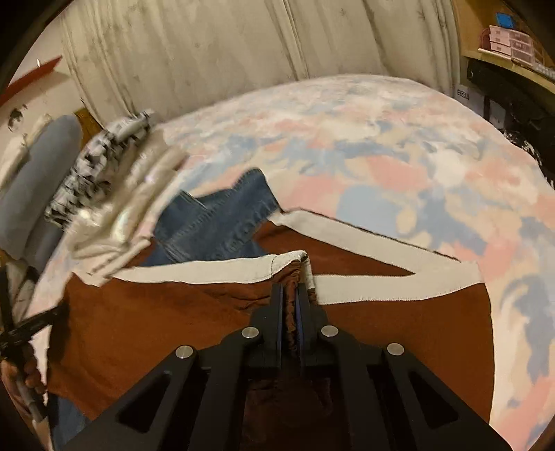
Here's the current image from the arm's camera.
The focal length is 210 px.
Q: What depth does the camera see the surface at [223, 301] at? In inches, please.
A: 7.7 inches
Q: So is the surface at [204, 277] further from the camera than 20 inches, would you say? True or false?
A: false
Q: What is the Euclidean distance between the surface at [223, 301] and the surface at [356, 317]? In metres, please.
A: 0.124 metres
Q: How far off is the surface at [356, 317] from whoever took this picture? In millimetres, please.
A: 167 millimetres
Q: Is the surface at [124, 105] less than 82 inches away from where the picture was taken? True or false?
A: true
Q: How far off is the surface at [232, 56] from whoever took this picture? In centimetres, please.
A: 95.1 centimetres
